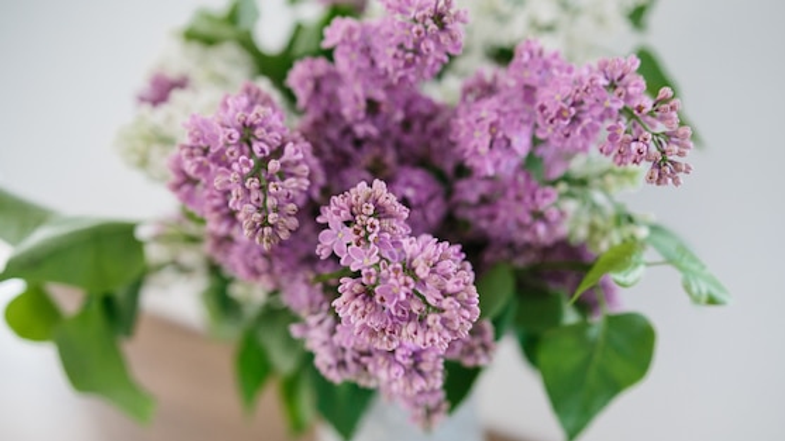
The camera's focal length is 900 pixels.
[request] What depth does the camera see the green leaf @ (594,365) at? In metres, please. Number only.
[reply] 0.550
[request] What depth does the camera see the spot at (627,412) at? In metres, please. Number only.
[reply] 0.879
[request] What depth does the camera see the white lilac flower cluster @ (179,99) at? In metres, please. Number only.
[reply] 0.590
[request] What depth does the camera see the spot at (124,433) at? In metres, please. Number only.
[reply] 0.996
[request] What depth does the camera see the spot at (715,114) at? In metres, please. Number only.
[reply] 0.729
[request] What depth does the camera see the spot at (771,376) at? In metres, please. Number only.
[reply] 0.781
